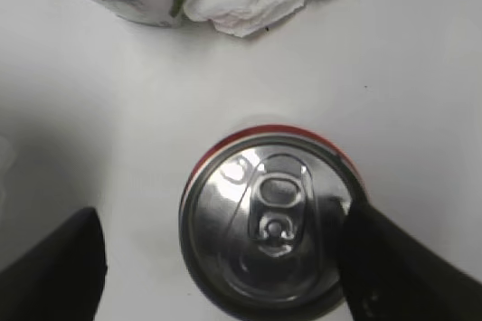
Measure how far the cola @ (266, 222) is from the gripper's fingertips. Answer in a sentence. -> From the fingertips, the distance to the cola @ (266, 222) comes to 12 millimeters.
